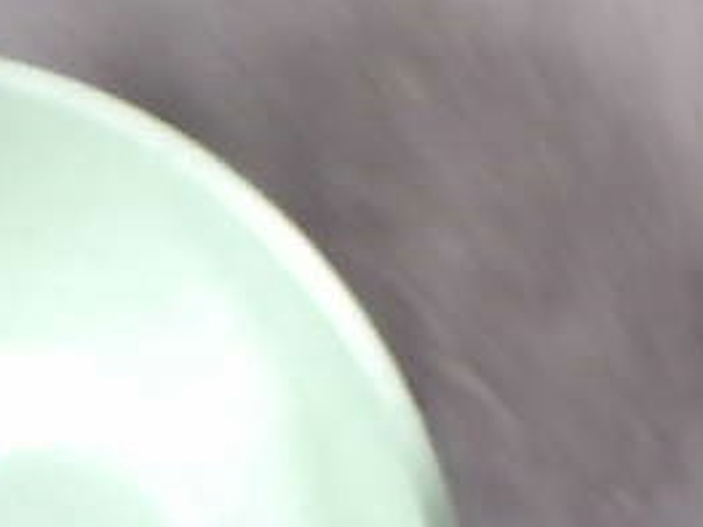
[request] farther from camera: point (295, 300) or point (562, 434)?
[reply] Point (562, 434).
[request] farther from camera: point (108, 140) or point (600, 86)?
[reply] Point (600, 86).
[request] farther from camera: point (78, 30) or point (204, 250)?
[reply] Point (78, 30).
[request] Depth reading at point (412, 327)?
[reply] 206 millimeters.
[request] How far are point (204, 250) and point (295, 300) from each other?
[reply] 18 millimeters.
